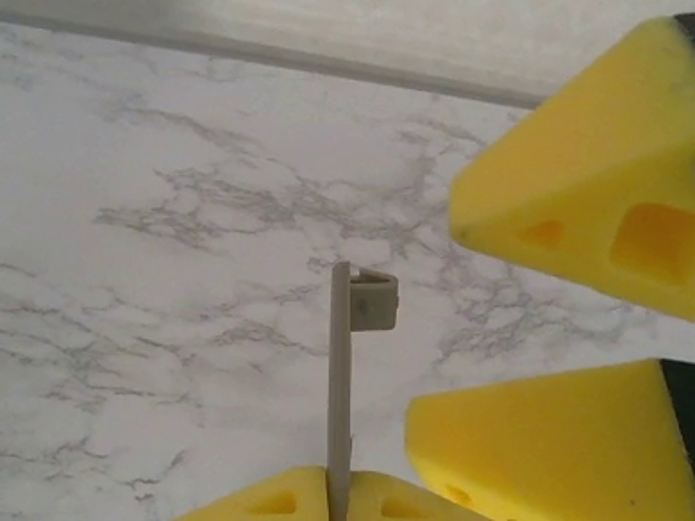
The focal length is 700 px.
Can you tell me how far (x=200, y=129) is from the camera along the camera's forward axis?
446mm

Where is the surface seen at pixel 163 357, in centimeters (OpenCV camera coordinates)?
(-8.5, 4.5, 31.9)

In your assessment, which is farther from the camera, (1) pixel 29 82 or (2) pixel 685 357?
(2) pixel 685 357

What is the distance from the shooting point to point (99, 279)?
0.334 m

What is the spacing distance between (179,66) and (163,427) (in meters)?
0.279

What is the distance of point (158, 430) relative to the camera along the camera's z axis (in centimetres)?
29.3

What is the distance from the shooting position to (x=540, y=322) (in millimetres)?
455

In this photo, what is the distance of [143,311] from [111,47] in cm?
22.1

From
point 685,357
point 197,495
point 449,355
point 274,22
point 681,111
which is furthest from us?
point 274,22

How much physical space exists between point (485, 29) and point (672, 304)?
583 millimetres

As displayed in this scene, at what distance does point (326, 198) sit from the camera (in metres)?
0.450

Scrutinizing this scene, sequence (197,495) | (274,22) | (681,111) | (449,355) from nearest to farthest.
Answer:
(681,111) → (197,495) → (449,355) → (274,22)

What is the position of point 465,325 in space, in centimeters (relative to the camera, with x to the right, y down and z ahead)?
(7.1, 4.0, 42.2)

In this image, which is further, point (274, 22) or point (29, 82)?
point (274, 22)

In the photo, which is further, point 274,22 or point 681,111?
point 274,22

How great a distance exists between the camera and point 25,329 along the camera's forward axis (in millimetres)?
300

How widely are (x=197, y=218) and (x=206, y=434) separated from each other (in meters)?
0.136

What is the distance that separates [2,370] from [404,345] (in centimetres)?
20.4

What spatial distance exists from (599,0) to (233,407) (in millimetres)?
529

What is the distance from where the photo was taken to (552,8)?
24.96 inches

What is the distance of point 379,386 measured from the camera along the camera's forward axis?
1.186ft

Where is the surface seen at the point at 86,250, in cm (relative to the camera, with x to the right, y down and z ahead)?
(-12.9, -0.5, 34.3)

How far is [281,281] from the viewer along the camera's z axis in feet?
1.257
